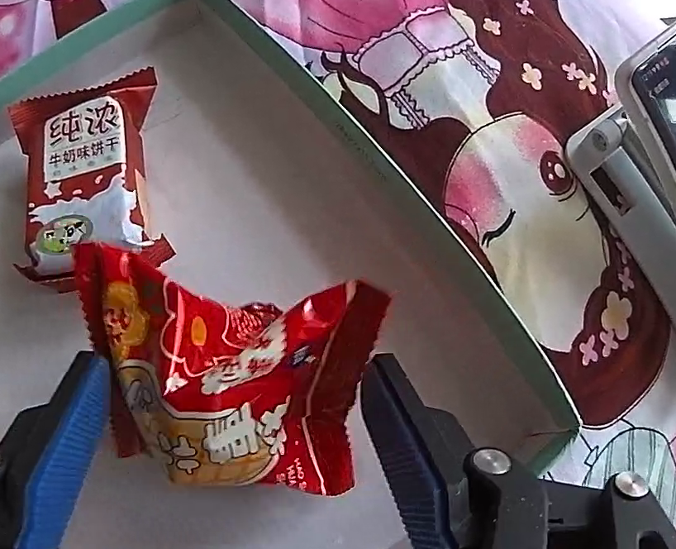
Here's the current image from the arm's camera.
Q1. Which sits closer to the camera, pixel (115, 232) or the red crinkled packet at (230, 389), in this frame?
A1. the red crinkled packet at (230, 389)

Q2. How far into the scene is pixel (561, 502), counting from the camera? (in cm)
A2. about 7.7 centimeters

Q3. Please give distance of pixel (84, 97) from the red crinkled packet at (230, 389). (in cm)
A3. about 13.4 centimeters

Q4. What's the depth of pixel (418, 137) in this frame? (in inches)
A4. about 7.6 inches

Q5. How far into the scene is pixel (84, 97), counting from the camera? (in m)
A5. about 0.167 meters

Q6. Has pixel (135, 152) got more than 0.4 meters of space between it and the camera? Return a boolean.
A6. false

